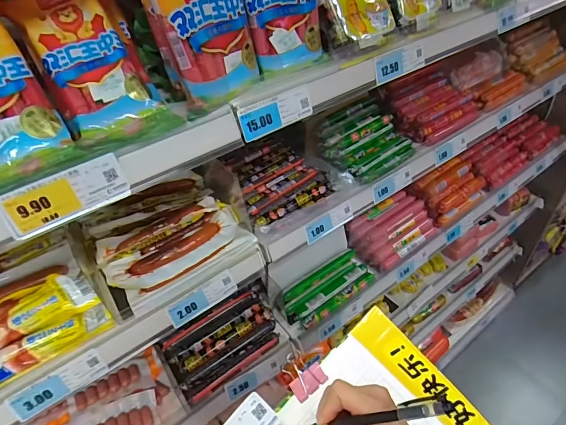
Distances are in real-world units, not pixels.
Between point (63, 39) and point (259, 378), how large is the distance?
0.55 metres

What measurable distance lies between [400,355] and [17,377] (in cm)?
44.5

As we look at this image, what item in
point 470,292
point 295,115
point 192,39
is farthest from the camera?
point 470,292

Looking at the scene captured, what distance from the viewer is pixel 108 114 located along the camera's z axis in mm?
368

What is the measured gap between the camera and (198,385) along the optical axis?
0.60 meters

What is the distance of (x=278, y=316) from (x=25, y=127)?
1.664ft

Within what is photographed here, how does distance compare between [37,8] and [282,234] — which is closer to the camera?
[37,8]

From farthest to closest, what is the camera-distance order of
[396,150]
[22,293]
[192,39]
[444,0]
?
1. [396,150]
2. [444,0]
3. [22,293]
4. [192,39]

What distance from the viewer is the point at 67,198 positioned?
356 mm

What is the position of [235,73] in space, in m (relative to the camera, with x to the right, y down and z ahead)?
(-0.053, -0.156, 0.426)

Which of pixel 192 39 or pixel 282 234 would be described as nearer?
pixel 192 39

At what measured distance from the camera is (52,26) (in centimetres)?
37.7

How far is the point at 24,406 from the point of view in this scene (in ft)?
1.47

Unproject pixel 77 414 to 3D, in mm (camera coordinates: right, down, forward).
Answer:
(-310, 305, 586)

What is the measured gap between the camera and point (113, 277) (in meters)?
0.51

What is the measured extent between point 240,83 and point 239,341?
422mm

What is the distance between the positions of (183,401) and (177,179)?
14.11 inches

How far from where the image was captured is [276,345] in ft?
2.17

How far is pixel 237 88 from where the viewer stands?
43.6cm

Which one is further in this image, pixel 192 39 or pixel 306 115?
pixel 306 115

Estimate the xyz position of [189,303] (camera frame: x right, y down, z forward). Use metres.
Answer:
(-0.128, 0.124, 0.526)

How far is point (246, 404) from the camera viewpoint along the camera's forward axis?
35.8cm

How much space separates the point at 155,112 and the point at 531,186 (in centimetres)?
135.8
